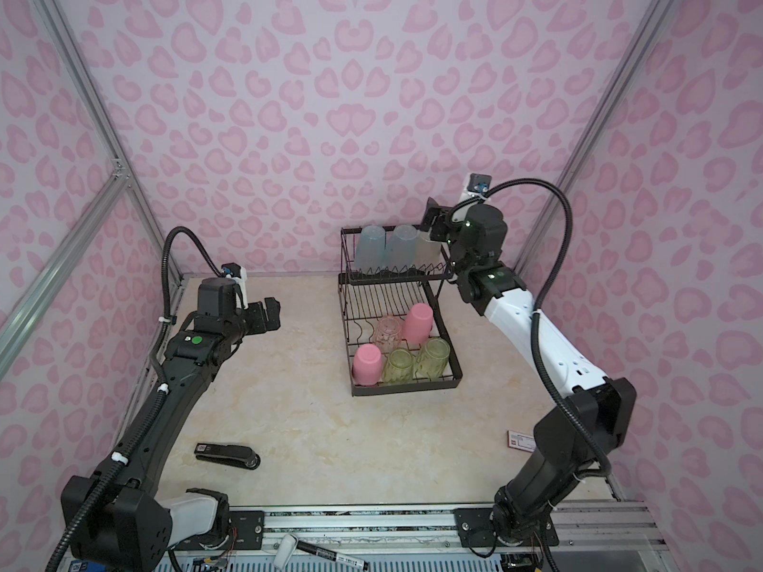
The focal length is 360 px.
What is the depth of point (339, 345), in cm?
104.3
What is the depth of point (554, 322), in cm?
108.8
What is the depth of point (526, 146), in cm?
93.5
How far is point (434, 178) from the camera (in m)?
1.010
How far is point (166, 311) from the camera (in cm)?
59.8
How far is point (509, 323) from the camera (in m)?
0.551
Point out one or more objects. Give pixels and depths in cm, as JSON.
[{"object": "orange translucent cup", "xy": [388, 329], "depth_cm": 101.7}, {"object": "yellow-green cup", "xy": [430, 252], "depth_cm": 95.0}, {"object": "pink cup front", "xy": [368, 359], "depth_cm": 87.6}, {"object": "black wire dish rack", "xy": [397, 327], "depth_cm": 103.9}, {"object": "red white card", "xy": [526, 443], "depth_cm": 85.8}]
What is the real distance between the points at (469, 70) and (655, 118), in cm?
39.6
